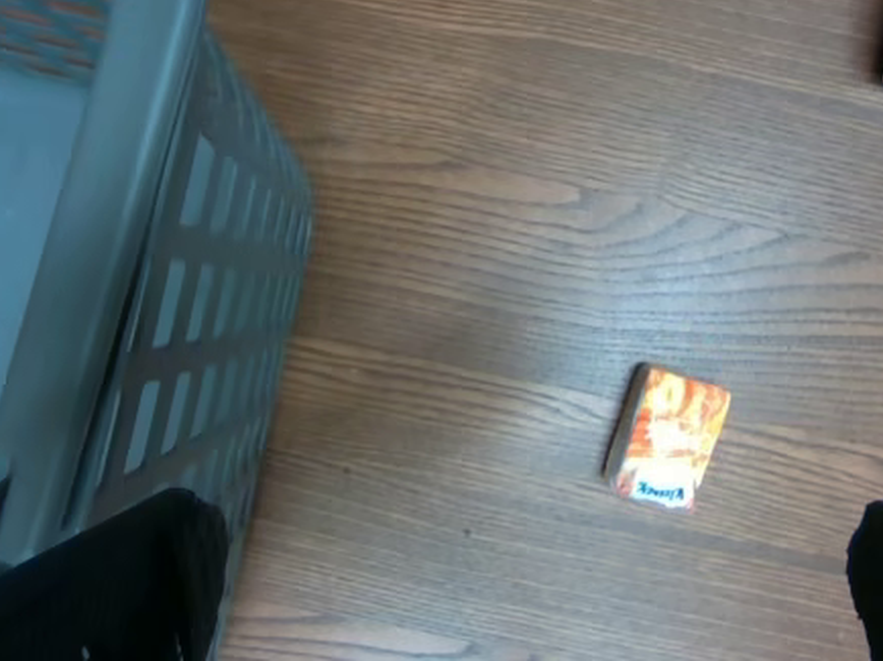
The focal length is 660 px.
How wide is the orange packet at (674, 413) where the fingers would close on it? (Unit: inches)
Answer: Close to 2.1 in.
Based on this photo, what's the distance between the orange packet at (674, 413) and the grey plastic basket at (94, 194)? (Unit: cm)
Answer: My estimate is 31.8 cm.
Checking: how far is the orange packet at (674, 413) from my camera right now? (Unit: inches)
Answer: Maybe 14.9 in.
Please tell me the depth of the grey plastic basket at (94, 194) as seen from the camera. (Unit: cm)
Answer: The camera is 11.6 cm from the grey plastic basket at (94, 194).
